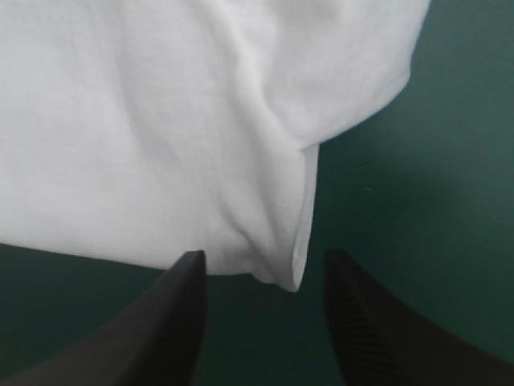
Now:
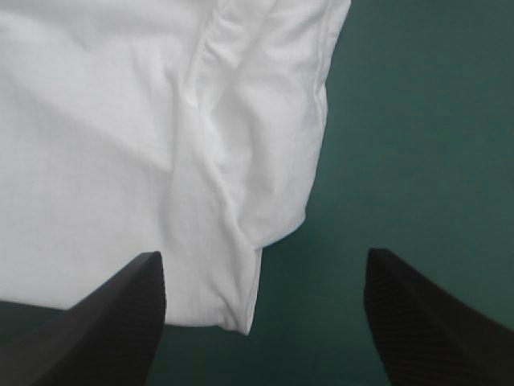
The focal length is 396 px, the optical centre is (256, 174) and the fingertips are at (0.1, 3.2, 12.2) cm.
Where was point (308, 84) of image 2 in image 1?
out of view
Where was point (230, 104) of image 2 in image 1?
out of view
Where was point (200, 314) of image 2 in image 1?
[211, 259]
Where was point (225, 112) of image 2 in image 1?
out of view
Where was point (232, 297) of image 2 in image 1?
[263, 237]
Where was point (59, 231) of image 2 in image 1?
out of view
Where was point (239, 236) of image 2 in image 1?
[270, 125]
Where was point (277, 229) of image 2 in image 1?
[350, 105]
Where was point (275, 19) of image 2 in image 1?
out of view
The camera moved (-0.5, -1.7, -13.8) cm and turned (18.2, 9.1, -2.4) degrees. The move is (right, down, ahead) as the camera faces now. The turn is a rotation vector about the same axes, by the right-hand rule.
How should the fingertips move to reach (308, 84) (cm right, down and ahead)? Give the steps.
Same point in image 1: out of view, so can't triangulate
Depth by eye ~ 28.0 cm
Right of the camera = (x - centre x) * depth / focal length = (308 - 256) * 28.0 / 396 = 3.7 cm
Down from the camera = (y - centre y) * depth / focal length = (84 - 174) * 28.0 / 396 = -6.4 cm
Offset = (right, down, depth) - fingertips = (3.7, -6.4, 28.0) - (0.1, 3.2, 12.2) = (3.6, -9.6, 15.8) cm
Between the fingers? no
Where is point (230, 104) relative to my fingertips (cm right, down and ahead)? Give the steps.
Same point in image 1: out of view, so can't triangulate
Depth by eye ~ 27.8 cm
Right of the camera = (x - centre x) * depth / focal length = (230 - 256) * 27.8 / 396 = -1.8 cm
Down from the camera = (y - centre y) * depth / focal length = (104 - 174) * 27.8 / 396 = -4.9 cm
Offset = (right, down, depth) - fingertips = (-1.8, -4.9, 27.8) - (0.1, 3.2, 12.2) = (-1.9, -8.1, 15.6) cm
Between the fingers? no
